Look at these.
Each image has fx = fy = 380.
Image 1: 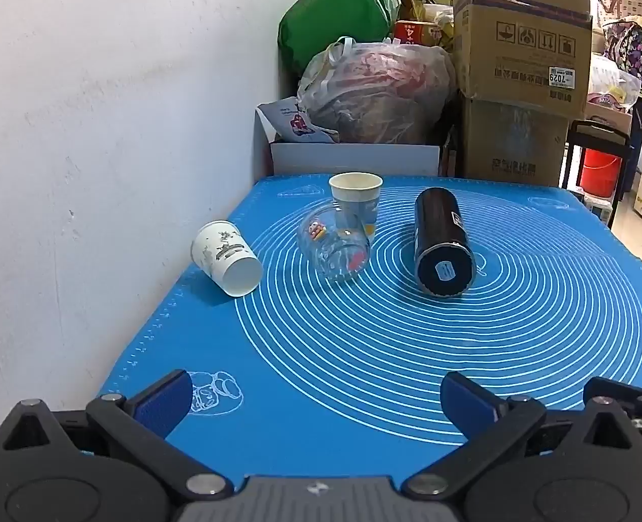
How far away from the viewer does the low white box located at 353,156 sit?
76.4 cm.
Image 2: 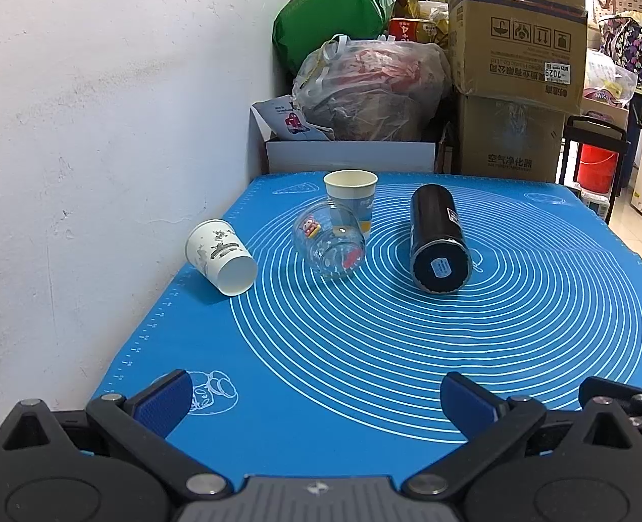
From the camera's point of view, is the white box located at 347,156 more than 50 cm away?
Yes.
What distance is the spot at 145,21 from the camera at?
36.2 cm.
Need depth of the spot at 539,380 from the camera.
27.8 cm.
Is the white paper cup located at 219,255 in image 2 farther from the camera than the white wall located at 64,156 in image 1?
Yes.
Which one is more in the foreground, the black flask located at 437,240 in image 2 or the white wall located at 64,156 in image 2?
The white wall.
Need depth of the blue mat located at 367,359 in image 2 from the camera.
32.3 cm.
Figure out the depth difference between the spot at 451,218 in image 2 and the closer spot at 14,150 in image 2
19.4 cm.
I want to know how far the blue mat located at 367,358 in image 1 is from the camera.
32.7 cm.
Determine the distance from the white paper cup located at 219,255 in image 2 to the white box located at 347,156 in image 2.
45.6 cm.
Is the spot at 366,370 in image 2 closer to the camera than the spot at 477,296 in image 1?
Yes.
